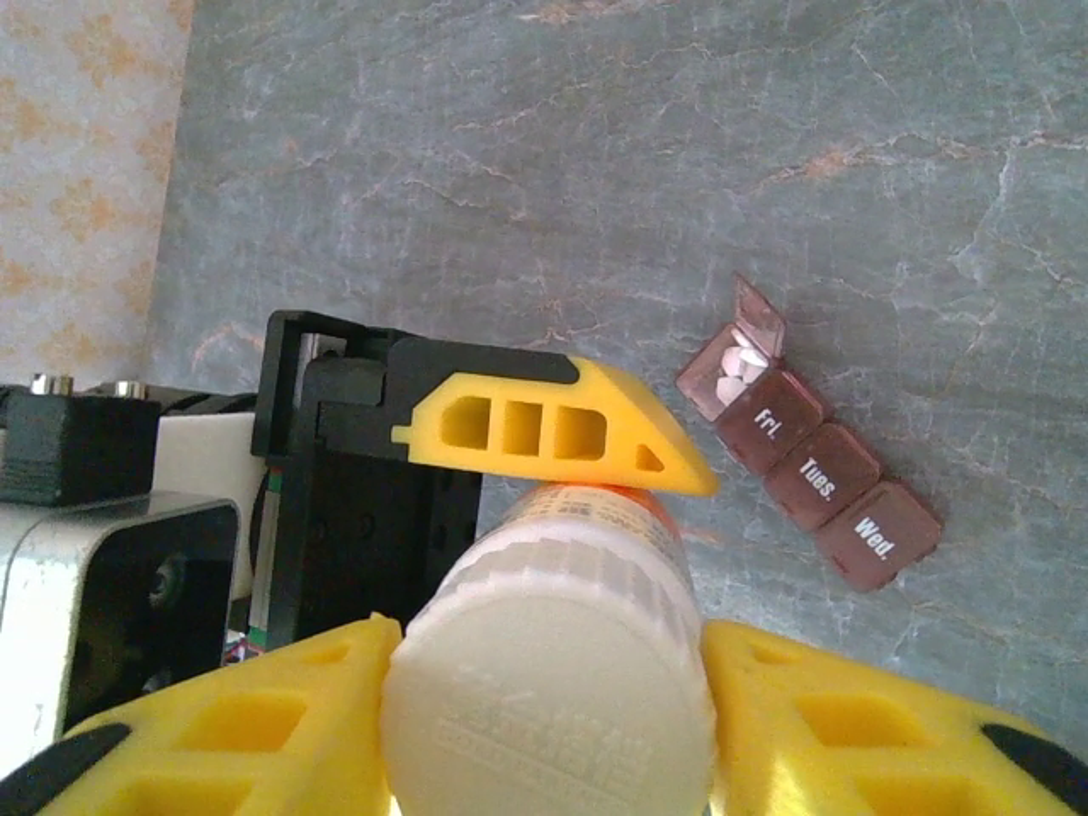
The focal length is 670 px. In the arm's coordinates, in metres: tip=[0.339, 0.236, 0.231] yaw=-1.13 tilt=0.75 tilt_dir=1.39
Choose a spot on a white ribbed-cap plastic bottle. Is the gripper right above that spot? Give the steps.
White ribbed-cap plastic bottle: at (546, 692)
Where the gripper would land: (553, 652)
Gap right in the picture: about 0.010 m
Gap up in the picture: about 0.003 m
Picture right, in the arm's axes = (cos(yaw), sin(yaw)) = (cos(-1.13), sin(-1.13)) = (0.427, -0.904)
Picture up, in the arm's axes = (-sin(yaw), cos(yaw)) = (0.904, 0.427)
Move = gap right * picture right + gap up * picture up = 0.010 * (0.427, -0.904) + 0.003 * (0.904, 0.427) = (0.007, -0.008) m
New position = tip + move = (0.339, 0.236) + (0.007, -0.008) = (0.346, 0.228) m
Length of the move = sqrt(0.007^2 + (-0.008)^2) = 0.011 m
Lined up (within 0.02 m)? 0.011 < 0.02, so yes
